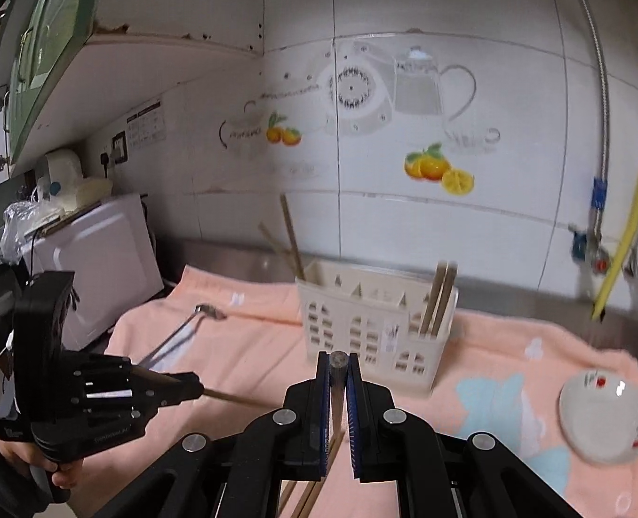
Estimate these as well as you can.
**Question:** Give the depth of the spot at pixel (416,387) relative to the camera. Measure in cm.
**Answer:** 33

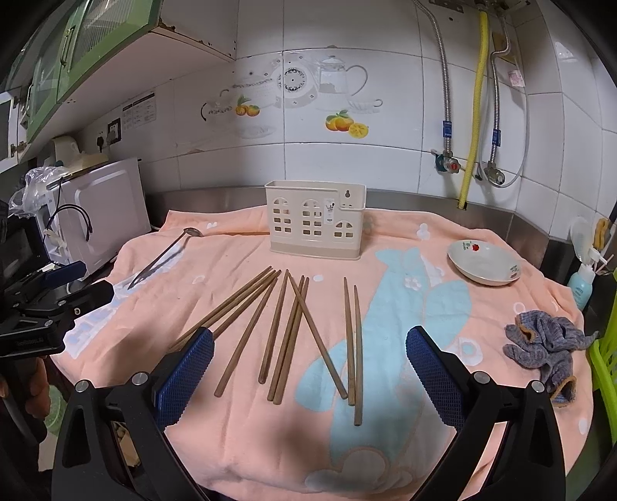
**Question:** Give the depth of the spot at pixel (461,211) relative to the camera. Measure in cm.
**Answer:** 50

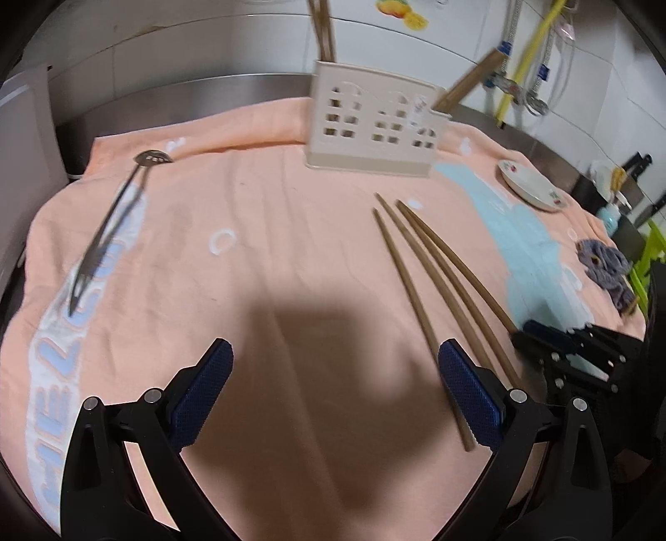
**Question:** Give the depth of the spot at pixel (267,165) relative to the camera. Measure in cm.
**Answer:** 30

